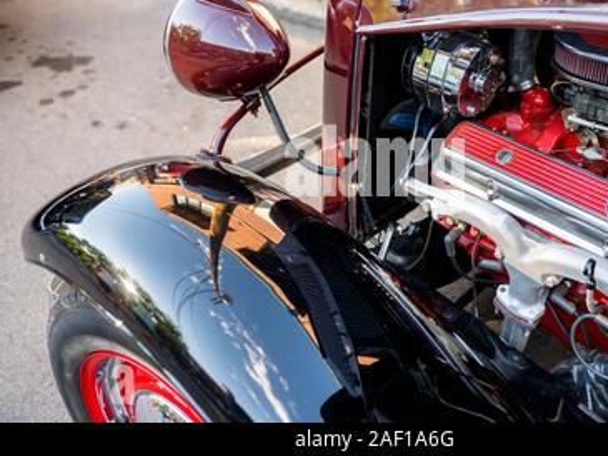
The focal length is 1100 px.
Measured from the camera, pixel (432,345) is 1.60 m away.
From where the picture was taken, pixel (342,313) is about 1.53 m away.
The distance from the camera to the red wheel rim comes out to 1.71 m.
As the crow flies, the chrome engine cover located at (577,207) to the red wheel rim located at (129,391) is 0.75 m.
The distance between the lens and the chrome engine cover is 1.68 m.
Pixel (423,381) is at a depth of 1.52 m.
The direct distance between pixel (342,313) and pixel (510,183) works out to 0.38 m.
